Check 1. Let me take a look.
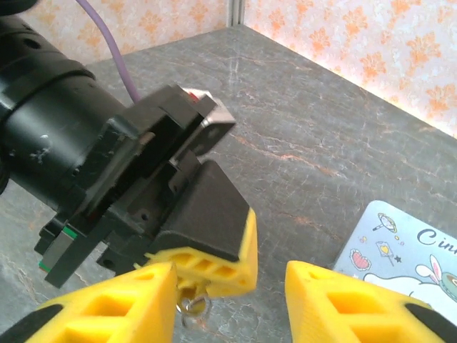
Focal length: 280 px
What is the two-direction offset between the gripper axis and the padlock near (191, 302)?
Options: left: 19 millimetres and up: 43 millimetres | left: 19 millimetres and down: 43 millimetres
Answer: left: 19 millimetres and down: 43 millimetres
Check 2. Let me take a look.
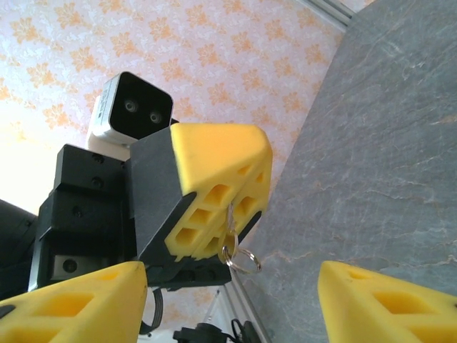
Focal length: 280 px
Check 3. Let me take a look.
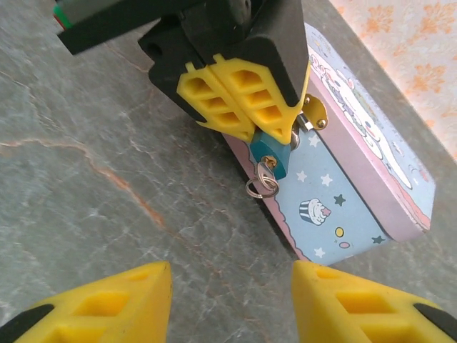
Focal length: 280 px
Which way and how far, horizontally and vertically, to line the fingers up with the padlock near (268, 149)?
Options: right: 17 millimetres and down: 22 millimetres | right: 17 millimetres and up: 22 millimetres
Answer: right: 17 millimetres and up: 22 millimetres
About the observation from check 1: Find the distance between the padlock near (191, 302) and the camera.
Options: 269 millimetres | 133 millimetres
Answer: 133 millimetres
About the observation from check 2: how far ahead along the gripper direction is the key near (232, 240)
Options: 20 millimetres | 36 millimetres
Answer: 36 millimetres
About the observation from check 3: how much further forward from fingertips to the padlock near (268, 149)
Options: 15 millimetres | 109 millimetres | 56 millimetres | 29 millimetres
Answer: 56 millimetres
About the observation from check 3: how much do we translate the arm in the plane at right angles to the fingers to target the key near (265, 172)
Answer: Right: 16 millimetres and up: 10 millimetres
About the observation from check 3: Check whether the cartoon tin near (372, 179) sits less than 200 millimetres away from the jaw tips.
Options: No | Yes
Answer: Yes
